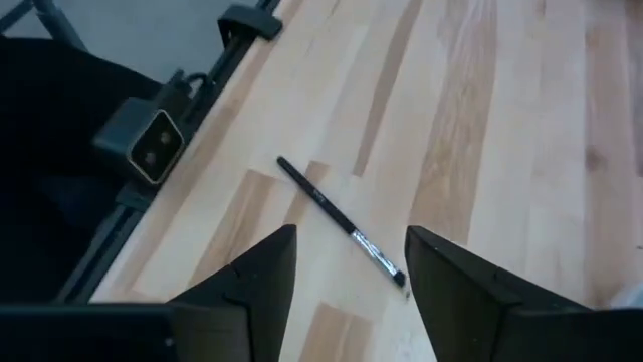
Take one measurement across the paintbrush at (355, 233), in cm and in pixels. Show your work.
Actual size: about 13.5 cm
Edge pixels: (281, 156), (405, 285)
Apparent size = sqrt((405 - 281)^2 + (285 - 156)^2) = 179 px
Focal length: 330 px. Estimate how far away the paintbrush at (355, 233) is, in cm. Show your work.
Distance = focal length * actual size / apparent size = 330 * 13.5 / 179 = 24.9 cm
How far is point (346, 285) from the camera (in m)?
0.228
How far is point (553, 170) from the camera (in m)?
0.278
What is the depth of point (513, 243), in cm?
24.8
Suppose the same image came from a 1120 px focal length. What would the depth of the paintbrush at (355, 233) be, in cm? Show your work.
Distance = focal length * actual size / apparent size = 1120 * 13.5 / 179 = 84.5 cm
